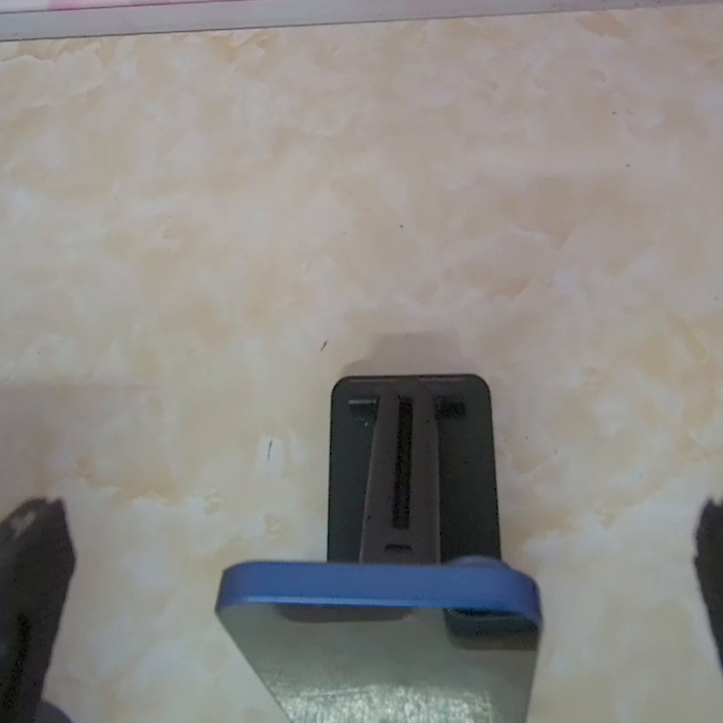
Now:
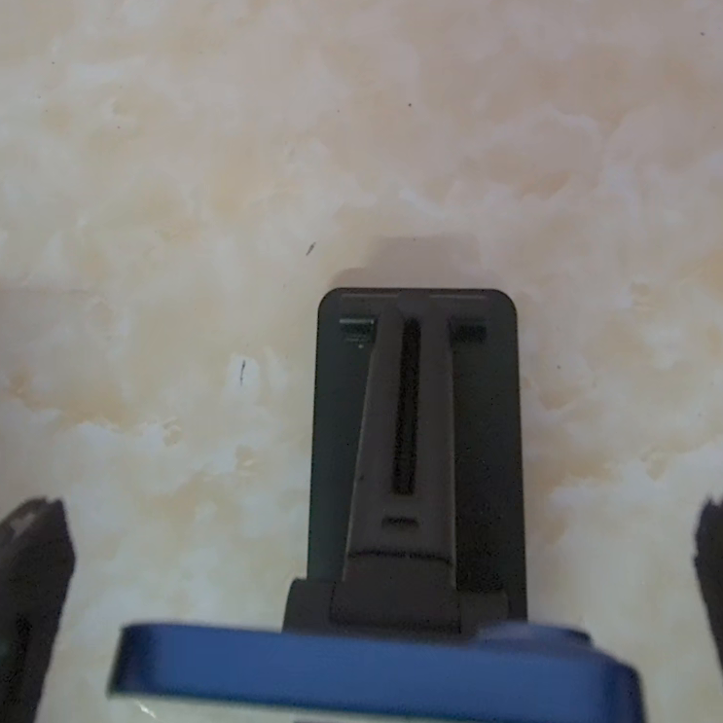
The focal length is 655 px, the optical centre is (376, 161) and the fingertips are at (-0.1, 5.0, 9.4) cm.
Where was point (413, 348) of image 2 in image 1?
[406, 420]
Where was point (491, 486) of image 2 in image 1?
[474, 537]
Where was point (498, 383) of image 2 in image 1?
[478, 452]
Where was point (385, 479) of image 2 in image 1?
[387, 518]
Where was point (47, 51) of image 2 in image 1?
[110, 189]
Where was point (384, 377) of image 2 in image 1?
[384, 445]
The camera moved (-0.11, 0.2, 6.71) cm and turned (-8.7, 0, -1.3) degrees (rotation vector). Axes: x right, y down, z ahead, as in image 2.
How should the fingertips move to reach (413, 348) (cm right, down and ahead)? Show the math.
In image 1: (406, 420)
Lens distortion: small, but non-square pixels can throw off triangulation
Depth by eye ~ 19.7 cm
Right of the camera ~ 1.1 cm
Down from the camera ~ 5.3 cm
Offset = (right, down, depth) - fingertips = (1.1, 5.3, 19.7) - (-0.1, 5.0, 9.4) = (1.2, 0.3, 10.3) cm
If I closed now, would that point be between the fingertips? no
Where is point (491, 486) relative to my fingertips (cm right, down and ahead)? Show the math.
In image 1: (474, 537)
Lens distortion: small, but non-square pixels can throw off triangulation
Depth by eye ~ 21.2 cm
Right of the camera ~ 3.7 cm
Down from the camera ~ 9.8 cm
Offset = (right, down, depth) - fingertips = (3.7, 9.8, 21.2) - (-0.1, 5.0, 9.4) = (3.8, 4.8, 11.8) cm
If I closed now, would that point be between the fingertips? no
